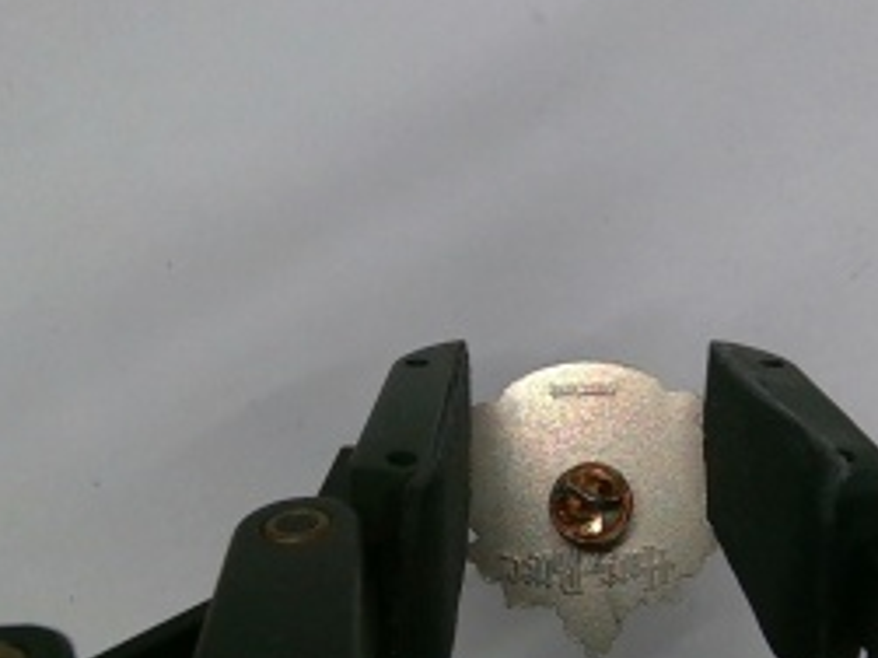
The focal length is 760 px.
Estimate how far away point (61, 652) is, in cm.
6.0
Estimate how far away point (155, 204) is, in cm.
14.9
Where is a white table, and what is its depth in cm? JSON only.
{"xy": [148, 190], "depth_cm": 14.9}
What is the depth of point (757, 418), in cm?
9.1
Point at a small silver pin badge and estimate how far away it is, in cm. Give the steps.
Position in the image: (596, 505)
Endpoints: (591, 365), (591, 652)
Size in pixels = 652 - 365 = 287 px
Real size: about 4.0 cm
Distance = focal length * real size / size in pixels = 760 * 4.0 / 287 = 10.6 cm
